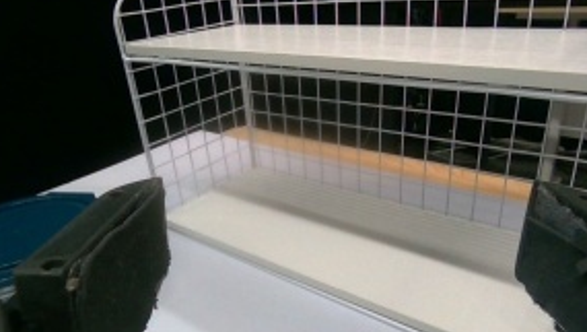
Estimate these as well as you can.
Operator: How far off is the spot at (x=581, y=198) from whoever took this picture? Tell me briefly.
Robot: Around 0.083 m.
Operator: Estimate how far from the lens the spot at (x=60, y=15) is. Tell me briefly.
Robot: Around 1.142 m.
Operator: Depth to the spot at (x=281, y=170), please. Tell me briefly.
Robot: Maybe 0.596 m.
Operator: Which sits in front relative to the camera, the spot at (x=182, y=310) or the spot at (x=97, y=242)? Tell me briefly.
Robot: Going with the spot at (x=97, y=242).
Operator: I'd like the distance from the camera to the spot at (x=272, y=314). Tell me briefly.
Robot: 0.360 m, roughly.
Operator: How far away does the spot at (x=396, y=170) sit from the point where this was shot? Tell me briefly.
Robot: Approximately 0.575 m.
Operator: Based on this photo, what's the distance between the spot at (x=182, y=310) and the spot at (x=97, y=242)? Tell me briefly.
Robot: roughly 0.324 m
